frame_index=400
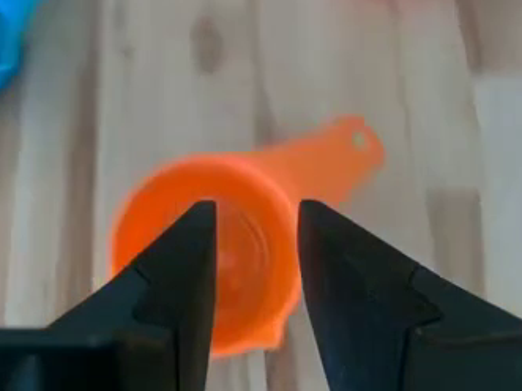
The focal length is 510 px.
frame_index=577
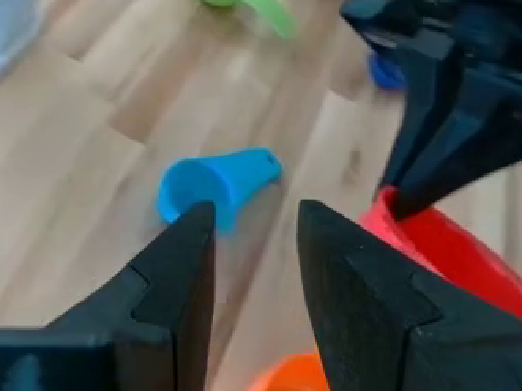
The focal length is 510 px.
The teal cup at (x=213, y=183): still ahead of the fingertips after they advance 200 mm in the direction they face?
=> yes
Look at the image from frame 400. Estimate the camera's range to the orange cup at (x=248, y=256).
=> About 229 mm from the camera.
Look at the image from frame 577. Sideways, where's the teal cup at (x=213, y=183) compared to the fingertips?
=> Roughly 13 mm to the left.
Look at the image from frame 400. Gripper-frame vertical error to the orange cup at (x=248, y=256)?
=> Go 73 mm down.
